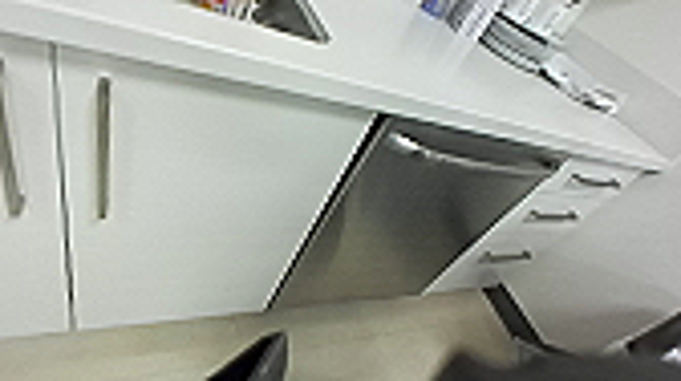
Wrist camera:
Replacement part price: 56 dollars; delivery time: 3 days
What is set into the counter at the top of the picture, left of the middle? A sink
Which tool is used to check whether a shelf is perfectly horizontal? A spirit level
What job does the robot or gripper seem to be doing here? Unclear; no task is plainly underway
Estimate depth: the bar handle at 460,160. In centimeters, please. ~74.2 centimeters.
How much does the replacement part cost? 56 dollars
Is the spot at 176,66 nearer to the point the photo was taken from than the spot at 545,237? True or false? True.
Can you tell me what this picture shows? A tilted view of a white kitchen counter with cabinets, drawers and a stainless steel appliance built in beneath it.
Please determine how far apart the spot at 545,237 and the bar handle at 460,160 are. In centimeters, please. ~87.4 centimeters.
